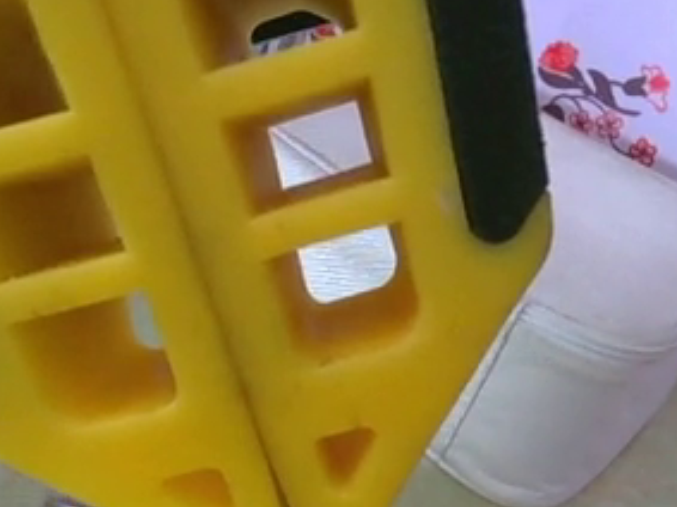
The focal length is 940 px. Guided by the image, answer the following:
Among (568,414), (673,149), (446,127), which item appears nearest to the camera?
(446,127)

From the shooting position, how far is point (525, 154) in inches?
2.50

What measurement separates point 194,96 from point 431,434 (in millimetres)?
33

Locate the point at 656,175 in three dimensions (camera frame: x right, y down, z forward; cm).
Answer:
(18.1, -4.5, 53.9)

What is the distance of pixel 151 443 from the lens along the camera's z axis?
71mm

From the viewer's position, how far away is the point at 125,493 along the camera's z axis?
0.073 meters

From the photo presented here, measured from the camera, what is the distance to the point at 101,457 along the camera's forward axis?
7.1 cm

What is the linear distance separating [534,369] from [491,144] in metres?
0.320

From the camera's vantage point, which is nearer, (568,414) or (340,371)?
(340,371)

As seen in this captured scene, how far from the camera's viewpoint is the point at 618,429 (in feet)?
1.349

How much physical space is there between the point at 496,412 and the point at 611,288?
73mm

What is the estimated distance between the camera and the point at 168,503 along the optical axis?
0.242 feet

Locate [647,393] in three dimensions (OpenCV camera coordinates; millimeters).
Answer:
(134, 61, 415)

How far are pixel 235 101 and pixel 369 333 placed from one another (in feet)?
0.071

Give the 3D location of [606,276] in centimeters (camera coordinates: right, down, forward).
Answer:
(11.5, 1.0, 40.7)

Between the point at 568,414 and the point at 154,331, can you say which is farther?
the point at 568,414

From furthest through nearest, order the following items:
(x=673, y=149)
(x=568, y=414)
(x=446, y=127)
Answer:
(x=673, y=149) → (x=568, y=414) → (x=446, y=127)

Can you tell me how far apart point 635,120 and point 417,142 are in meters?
0.620

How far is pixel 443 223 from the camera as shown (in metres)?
0.065

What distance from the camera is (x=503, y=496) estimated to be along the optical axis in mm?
399

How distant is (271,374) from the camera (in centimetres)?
7.0

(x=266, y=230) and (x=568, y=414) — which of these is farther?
(x=568, y=414)

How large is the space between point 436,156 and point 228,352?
2.1 cm
